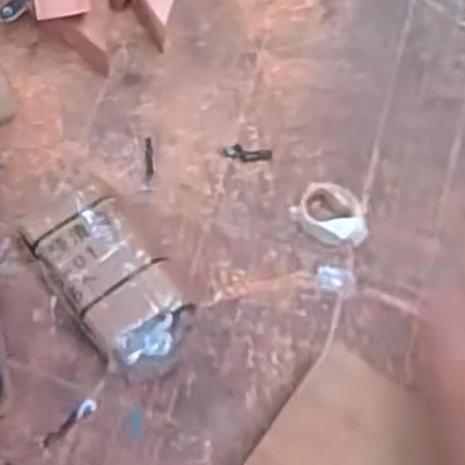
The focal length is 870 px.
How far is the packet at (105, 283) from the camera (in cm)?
59.4
